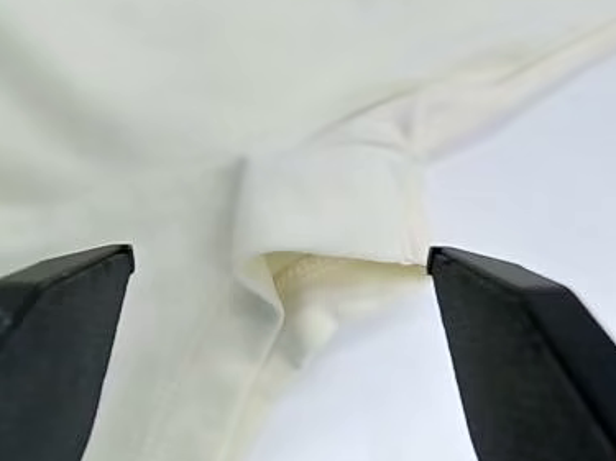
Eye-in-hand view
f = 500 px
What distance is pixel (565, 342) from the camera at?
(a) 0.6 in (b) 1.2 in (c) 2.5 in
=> c
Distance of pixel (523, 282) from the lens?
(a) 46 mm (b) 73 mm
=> b
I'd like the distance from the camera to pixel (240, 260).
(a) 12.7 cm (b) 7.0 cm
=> a
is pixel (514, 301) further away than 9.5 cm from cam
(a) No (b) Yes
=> a
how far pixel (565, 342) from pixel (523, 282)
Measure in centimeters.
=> 1.2 cm
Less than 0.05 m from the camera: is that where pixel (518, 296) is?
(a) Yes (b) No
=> b
